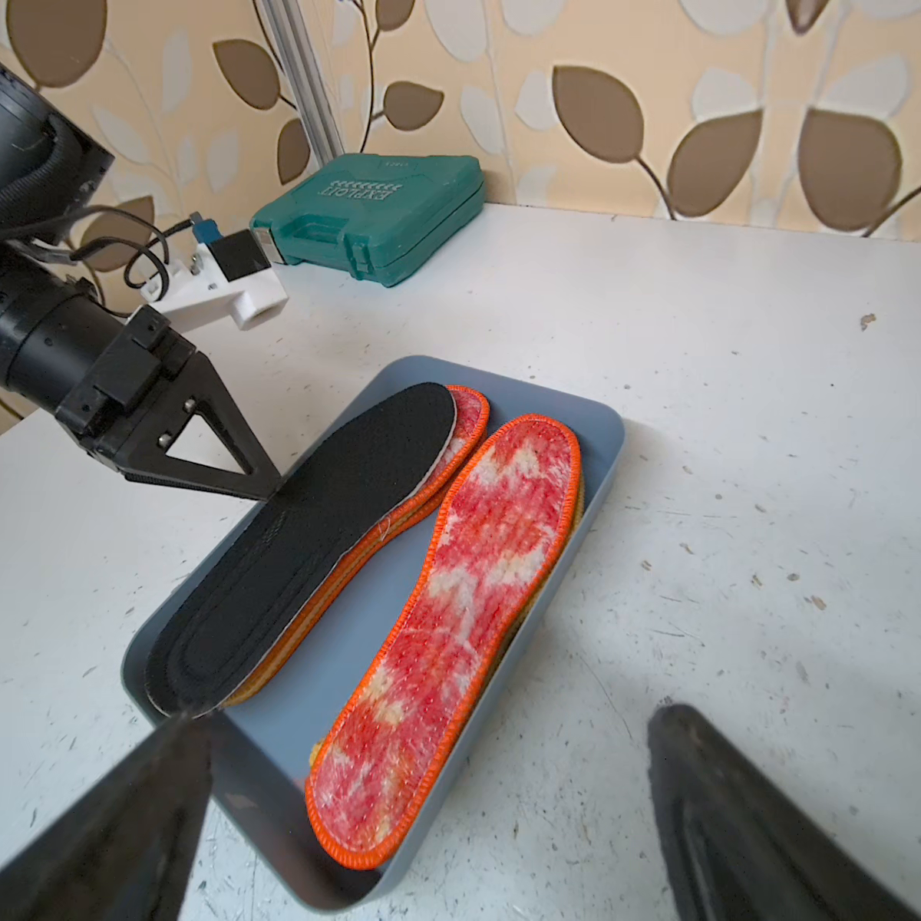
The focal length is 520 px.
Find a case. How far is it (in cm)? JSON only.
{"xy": [374, 212], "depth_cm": 56.3}
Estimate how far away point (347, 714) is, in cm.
24.3
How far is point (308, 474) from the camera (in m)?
0.349
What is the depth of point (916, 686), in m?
0.219
